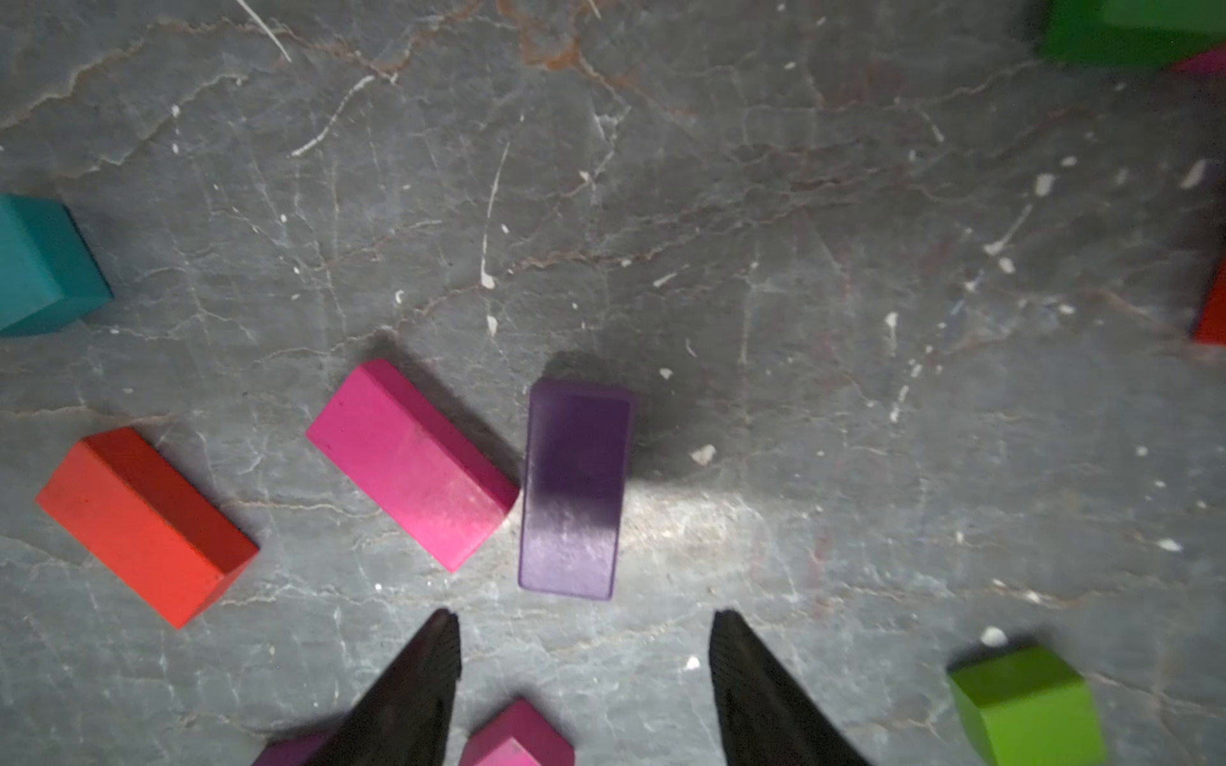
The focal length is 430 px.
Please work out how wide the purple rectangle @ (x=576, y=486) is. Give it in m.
0.03 metres
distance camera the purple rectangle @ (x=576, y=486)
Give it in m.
0.13 metres
